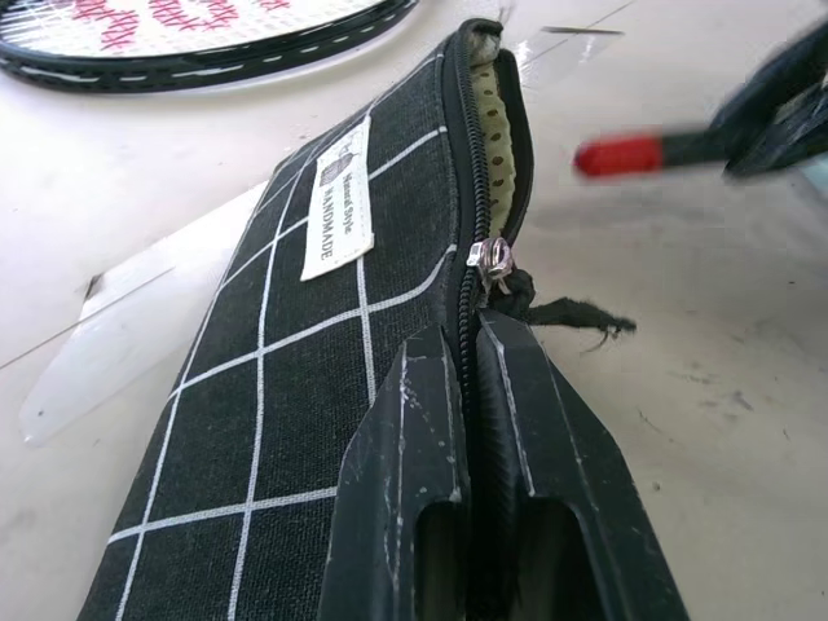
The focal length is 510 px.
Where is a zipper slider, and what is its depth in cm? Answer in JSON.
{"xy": [489, 255], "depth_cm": 10.1}
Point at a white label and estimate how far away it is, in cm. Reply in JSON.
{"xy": [340, 233], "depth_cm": 14.6}
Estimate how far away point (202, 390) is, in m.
0.150
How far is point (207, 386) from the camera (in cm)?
14.9
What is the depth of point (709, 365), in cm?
18.1
